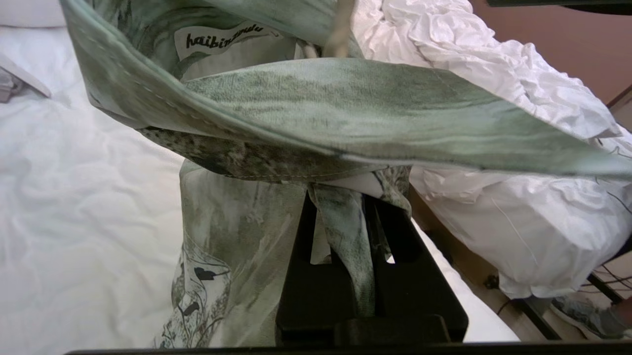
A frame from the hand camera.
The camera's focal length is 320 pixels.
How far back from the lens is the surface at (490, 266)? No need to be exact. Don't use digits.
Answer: One hundred thirty-four centimetres
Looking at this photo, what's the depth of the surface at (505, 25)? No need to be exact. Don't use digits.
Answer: Two hundred twelve centimetres
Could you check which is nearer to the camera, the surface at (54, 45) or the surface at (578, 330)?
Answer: The surface at (54, 45)
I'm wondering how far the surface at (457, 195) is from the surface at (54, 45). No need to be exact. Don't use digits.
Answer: One hundred seven centimetres
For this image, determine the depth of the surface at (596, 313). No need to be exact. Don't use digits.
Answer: One hundred thirty-six centimetres
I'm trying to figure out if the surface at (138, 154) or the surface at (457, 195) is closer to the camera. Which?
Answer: The surface at (138, 154)
